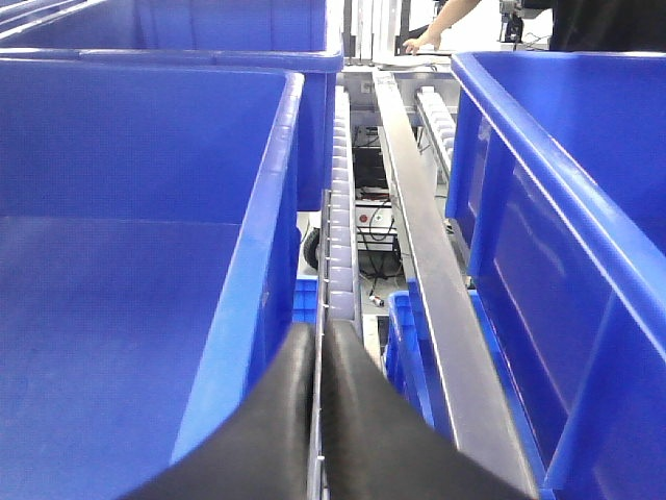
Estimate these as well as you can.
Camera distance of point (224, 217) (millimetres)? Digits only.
519
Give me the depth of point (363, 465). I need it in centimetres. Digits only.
6.5
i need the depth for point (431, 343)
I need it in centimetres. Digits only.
32.0
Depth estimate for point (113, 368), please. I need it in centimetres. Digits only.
36.1
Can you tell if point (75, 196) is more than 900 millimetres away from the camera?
no
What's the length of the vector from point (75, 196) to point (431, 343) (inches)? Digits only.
14.9
